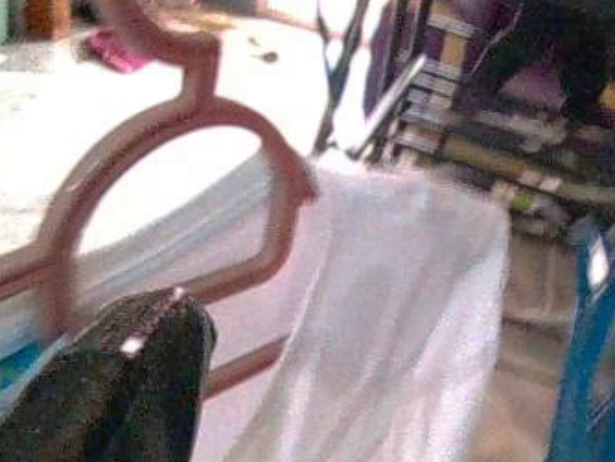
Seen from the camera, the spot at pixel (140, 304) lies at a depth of ninety-three millimetres.
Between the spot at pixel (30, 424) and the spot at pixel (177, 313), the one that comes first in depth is the spot at pixel (30, 424).
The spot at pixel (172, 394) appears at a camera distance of eighty-five millimetres.
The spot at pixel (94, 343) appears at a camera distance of eighty-one millimetres.
